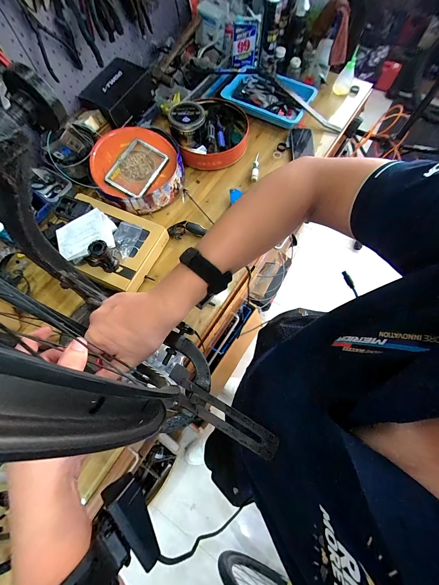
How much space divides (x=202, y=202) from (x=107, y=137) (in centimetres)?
33.4

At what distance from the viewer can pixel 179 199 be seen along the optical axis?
85.3 centimetres

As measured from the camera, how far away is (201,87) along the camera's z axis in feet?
3.266

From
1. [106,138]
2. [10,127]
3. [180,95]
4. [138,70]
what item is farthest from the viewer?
[180,95]

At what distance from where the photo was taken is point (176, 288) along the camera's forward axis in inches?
11.17

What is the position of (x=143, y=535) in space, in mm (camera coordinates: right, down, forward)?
(-65, 210, 219)

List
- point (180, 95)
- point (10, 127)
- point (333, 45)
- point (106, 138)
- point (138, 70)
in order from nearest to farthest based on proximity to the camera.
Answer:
point (10, 127) → point (106, 138) → point (138, 70) → point (180, 95) → point (333, 45)

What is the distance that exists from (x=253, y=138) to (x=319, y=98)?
397 mm

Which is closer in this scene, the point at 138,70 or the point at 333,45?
the point at 138,70

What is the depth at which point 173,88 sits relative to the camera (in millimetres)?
948

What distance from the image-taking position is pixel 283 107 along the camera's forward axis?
3.257 ft

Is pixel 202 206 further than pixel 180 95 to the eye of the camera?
No

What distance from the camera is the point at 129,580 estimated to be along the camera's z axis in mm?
1089

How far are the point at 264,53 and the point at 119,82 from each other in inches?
21.22

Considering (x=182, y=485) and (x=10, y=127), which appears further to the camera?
(x=182, y=485)

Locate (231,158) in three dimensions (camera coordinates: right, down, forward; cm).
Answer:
(4.4, -47.9, 90.4)

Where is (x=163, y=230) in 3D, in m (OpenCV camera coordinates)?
(-0.169, -0.187, 0.761)

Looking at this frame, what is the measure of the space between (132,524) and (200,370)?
152 millimetres

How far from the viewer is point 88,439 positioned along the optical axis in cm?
10.0

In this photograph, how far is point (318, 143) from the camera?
1.035 m

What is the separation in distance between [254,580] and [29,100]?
1.395m

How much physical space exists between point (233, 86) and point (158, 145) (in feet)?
1.472

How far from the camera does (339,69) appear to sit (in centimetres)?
122.5
